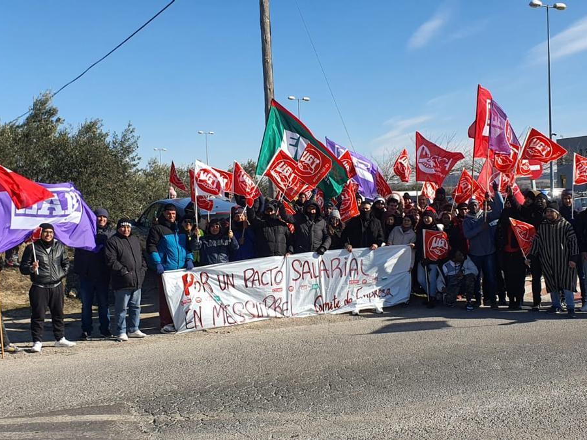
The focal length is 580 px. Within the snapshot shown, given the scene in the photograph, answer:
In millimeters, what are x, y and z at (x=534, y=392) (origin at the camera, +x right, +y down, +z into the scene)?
(2135, 1526, 5012)

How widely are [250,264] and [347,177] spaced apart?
3.14m

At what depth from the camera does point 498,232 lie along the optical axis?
9.08m

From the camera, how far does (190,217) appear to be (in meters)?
9.17

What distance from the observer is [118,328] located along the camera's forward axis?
7.97 m

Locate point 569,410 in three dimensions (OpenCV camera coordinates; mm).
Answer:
(2220, 1535, 4541)

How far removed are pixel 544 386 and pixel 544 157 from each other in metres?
6.04

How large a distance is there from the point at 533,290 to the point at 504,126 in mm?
3496

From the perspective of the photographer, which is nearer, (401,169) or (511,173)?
(511,173)

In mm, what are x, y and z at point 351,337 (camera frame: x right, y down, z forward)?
(762, 1536, 7492)

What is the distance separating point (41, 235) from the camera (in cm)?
770

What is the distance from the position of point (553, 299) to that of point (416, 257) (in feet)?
7.66

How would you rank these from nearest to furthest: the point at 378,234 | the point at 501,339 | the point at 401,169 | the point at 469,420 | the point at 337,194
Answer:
the point at 469,420 < the point at 501,339 < the point at 378,234 < the point at 337,194 < the point at 401,169

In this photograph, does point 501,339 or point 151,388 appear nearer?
point 151,388

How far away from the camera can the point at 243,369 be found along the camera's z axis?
243 inches

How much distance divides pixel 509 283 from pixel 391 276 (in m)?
1.91

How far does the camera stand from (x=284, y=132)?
10.3 m

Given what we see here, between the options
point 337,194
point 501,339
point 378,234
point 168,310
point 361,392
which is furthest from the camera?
point 337,194

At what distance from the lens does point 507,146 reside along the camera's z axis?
10587 mm

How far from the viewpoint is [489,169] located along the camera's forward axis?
34.2 feet

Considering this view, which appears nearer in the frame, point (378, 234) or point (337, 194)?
point (378, 234)

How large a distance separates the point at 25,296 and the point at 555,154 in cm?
1004

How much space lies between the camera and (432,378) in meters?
5.56
